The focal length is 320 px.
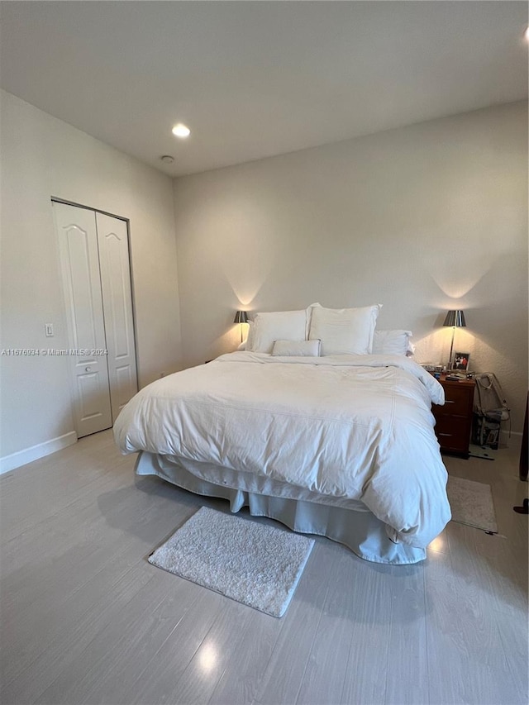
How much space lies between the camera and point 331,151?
321 cm

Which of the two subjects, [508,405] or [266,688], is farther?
[508,405]

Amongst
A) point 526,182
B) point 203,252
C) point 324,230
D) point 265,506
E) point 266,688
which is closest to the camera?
point 266,688

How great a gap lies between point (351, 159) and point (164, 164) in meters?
2.05

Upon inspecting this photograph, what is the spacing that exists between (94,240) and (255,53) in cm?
206

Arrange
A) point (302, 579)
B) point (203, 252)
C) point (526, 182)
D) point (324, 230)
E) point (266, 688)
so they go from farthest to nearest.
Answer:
1. point (203, 252)
2. point (324, 230)
3. point (526, 182)
4. point (302, 579)
5. point (266, 688)

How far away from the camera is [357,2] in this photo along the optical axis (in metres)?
1.69

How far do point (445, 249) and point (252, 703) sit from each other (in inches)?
127

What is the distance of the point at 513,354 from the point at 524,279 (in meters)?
0.62

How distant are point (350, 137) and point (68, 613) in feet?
13.0

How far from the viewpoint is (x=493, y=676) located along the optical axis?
1.05m

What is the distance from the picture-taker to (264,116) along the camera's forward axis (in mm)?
2705

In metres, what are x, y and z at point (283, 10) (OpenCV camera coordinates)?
(0.10, -1.85, 1.72)

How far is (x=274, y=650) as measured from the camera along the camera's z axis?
114 cm

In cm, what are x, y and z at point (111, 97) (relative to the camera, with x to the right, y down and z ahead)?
(-116, -193, 241)

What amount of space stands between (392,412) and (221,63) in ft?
7.94

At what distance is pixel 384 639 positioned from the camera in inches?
46.3

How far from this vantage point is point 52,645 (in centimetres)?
118

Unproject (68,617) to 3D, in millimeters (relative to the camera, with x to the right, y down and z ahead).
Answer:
(-784, 1060, 1277)

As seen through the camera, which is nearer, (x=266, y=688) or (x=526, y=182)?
(x=266, y=688)

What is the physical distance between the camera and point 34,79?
2.21m

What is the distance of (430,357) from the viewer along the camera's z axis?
3.03 metres

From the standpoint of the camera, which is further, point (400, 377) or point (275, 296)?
point (275, 296)
